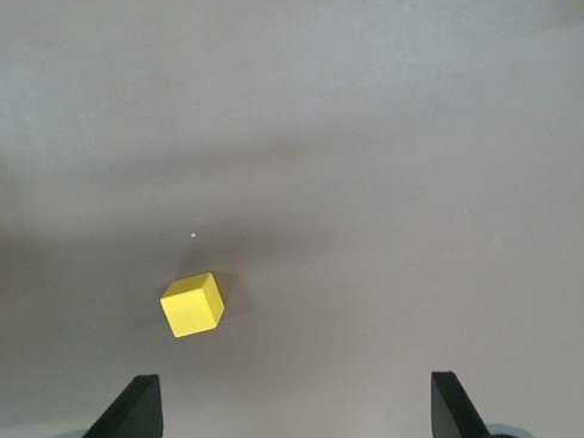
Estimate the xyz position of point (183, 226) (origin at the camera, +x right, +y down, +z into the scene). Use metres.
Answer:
(-0.122, 0.008, 0.531)

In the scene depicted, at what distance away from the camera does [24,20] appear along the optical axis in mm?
482

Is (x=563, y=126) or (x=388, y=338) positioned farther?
(x=388, y=338)

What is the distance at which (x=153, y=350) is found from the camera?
1.897 ft

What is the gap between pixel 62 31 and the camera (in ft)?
1.58

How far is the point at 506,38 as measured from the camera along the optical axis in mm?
449

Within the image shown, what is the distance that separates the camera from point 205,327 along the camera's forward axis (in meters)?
0.51

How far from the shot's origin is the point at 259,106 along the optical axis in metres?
0.49

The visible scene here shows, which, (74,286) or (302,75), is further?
(74,286)

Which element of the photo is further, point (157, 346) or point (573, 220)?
point (157, 346)

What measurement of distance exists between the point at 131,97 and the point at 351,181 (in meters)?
0.25

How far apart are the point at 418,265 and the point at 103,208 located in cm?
36.3

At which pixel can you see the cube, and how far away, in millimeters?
(191, 303), 500 millimeters

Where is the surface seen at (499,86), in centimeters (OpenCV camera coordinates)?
(21.7, -13.9, 46.2)

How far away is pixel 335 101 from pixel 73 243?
0.34 metres

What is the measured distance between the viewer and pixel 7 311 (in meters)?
0.58

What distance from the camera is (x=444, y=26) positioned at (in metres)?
0.45

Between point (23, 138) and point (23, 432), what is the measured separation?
386 millimetres
